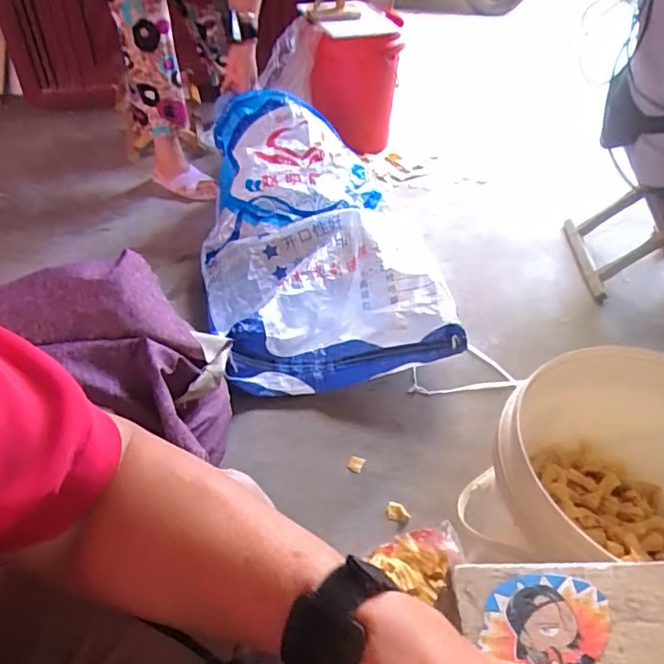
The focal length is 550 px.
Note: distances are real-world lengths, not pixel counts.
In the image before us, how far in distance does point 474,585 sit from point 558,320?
971mm

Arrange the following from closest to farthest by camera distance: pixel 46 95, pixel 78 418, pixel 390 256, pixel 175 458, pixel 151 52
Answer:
pixel 78 418 → pixel 175 458 → pixel 390 256 → pixel 151 52 → pixel 46 95

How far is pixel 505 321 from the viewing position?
3.916ft

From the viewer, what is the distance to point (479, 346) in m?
1.144

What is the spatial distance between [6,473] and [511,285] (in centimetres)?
121.3

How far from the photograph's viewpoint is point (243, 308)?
1095 mm

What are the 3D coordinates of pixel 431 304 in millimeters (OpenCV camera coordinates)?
(183, -50, 1022)

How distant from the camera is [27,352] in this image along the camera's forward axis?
0.908 ft

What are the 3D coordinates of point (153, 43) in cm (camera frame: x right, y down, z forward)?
(-41.0, -66.2, 127.2)

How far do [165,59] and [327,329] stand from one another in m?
0.783

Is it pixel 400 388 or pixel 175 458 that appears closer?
pixel 175 458

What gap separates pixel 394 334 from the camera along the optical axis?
1.012 metres

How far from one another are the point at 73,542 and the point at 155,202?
1.366 metres

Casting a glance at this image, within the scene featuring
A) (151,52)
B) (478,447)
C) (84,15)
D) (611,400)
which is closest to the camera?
(611,400)

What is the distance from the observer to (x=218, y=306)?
3.639ft

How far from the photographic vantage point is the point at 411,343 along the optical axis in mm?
1004

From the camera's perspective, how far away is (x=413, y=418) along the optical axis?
101.4 cm

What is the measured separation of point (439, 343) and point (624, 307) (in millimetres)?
592

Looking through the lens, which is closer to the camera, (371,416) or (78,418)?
(78,418)

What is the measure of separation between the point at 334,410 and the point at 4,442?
78.8 centimetres

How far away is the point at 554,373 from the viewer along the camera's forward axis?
2.121 ft

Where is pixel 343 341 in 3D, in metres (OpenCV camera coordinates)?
(0.023, 0.018, 1.060)

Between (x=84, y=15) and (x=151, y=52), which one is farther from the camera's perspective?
(x=84, y=15)
